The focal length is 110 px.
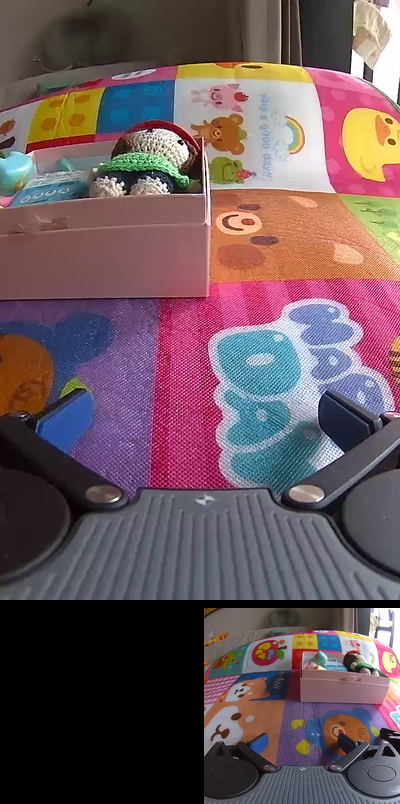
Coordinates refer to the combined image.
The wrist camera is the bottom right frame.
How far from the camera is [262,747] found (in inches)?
4.84

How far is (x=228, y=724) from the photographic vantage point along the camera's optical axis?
170 millimetres

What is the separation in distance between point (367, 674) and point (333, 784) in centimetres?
21.7

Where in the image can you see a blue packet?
[335, 667]

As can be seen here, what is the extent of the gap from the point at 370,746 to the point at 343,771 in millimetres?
46

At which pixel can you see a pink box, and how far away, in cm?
(342,690), 20.5 cm

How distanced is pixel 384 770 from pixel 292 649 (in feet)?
1.44

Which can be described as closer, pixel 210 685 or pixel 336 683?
pixel 336 683

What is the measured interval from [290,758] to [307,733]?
0.160 feet

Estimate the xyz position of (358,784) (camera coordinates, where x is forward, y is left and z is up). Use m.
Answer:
(0.041, -0.029, -0.039)

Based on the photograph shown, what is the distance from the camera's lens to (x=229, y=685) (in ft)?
1.04

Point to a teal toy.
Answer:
[320,657]

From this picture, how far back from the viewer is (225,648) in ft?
2.90

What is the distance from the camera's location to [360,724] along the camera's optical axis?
0.573 feet

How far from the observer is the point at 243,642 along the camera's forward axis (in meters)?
0.88

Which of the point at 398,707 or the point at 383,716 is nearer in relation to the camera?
the point at 383,716

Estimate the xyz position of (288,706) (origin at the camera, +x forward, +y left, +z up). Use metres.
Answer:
(0.215, 0.026, -0.001)

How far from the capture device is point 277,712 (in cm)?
20.1

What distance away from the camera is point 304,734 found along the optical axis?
161 mm

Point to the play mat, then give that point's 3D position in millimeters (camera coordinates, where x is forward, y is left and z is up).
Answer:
[256, 713], at (197, 84, -14)

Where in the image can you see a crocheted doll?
(359, 664)

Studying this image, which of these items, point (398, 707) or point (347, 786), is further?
point (398, 707)
